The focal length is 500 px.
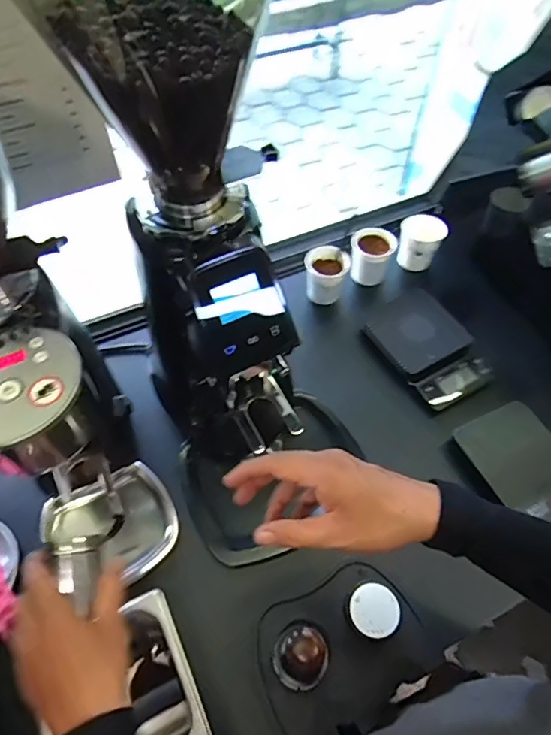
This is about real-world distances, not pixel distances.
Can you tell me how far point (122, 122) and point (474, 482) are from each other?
23.68 inches

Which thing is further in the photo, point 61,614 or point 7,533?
point 7,533

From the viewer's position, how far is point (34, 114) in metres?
0.512

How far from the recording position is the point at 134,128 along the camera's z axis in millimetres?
385

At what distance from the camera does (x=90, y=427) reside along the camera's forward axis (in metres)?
0.642

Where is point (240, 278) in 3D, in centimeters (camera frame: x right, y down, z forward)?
(-3.4, -8.7, 48.2)

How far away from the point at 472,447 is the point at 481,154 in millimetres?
478

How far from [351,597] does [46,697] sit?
0.319m

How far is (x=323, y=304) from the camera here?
33.53 inches

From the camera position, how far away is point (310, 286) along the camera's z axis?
0.827 metres

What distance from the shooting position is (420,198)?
3.306 feet

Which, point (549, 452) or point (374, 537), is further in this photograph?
point (549, 452)

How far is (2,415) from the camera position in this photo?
0.413 metres

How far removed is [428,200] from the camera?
3.249ft

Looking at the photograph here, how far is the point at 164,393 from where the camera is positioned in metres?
0.687

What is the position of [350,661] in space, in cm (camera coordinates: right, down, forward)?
(8.5, 33.2, 55.8)

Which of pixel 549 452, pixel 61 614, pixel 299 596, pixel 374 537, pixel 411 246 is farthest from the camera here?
pixel 411 246

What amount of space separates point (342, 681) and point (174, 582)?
0.733 feet

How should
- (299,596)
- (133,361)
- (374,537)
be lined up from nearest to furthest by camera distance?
(374,537) → (299,596) → (133,361)

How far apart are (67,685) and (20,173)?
1.738 ft

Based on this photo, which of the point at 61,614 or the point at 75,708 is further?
the point at 61,614

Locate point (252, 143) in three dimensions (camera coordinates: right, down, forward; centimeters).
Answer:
(-12.2, -119.8, 264.7)

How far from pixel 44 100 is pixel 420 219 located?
1.927 feet
